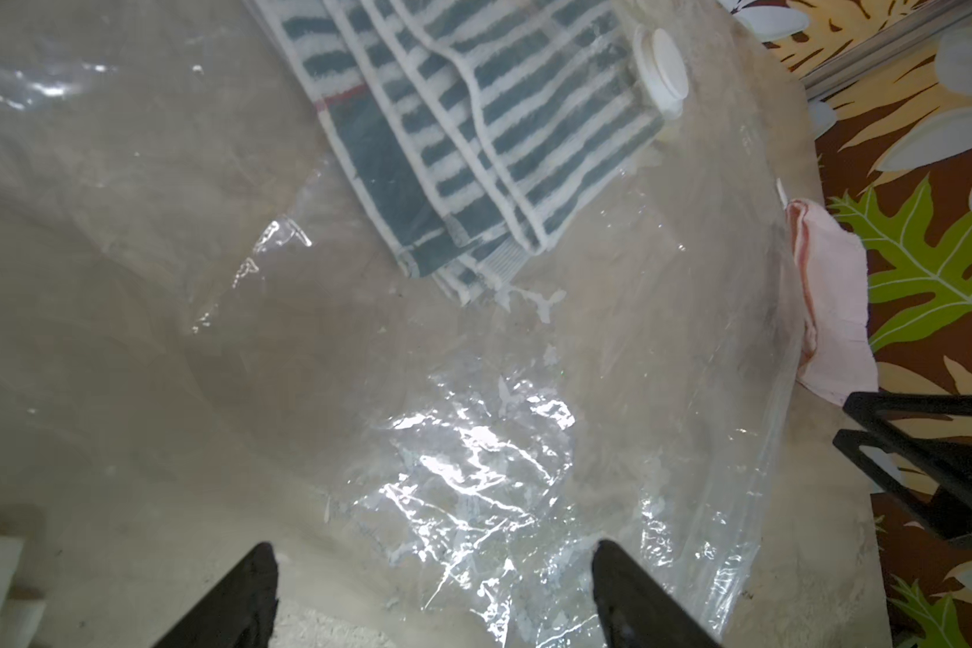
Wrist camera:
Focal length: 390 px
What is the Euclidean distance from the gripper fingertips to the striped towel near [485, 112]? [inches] About 7.6 in from the striped towel near [485, 112].
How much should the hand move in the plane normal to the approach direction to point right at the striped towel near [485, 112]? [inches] You'd move 0.9 in right and 3.8 in up.
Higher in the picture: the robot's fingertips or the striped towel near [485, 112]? The striped towel near [485, 112] is higher in the picture.
